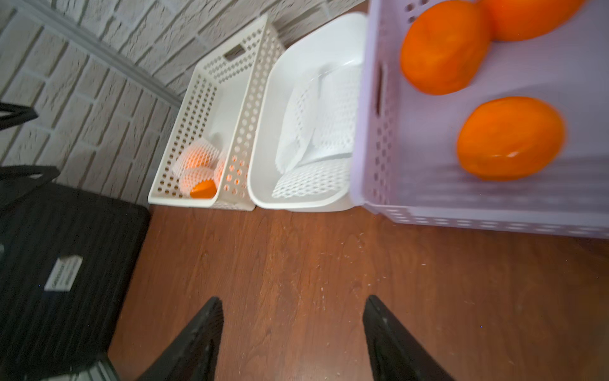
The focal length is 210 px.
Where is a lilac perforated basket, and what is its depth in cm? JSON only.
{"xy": [411, 183], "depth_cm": 22.3}
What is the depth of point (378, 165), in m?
0.205
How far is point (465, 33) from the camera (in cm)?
18.0
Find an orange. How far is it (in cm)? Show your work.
Pixel: (510, 140)
Opposite edges: (511, 96), (511, 179)
Span in the image = 179 - 96 = 83 px
Actual span ≈ 5.9 cm
Distance = focal length · actual span / span in the image = 210 · 5.9 / 83 = 14.9 cm
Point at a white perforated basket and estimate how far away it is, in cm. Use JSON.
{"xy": [219, 113], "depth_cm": 53.2}
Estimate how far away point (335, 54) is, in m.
0.317
